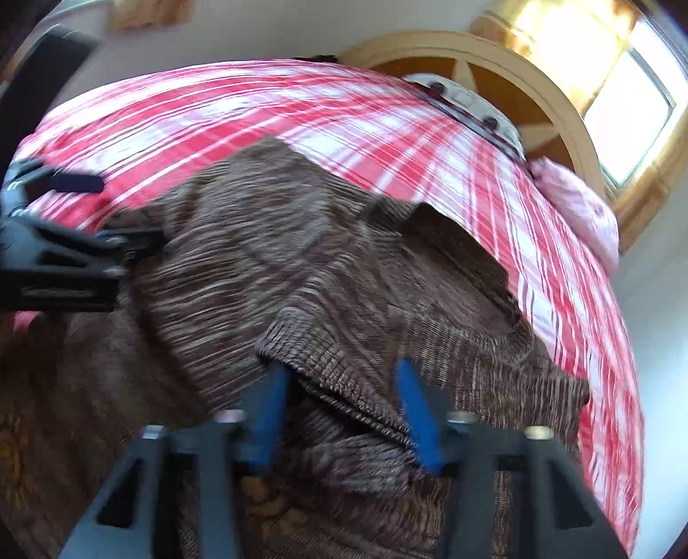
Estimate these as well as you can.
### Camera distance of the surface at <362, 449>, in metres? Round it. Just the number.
0.11

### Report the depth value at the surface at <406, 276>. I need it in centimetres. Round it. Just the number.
20

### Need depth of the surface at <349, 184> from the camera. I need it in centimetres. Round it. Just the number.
23

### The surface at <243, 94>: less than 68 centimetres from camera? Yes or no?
Yes

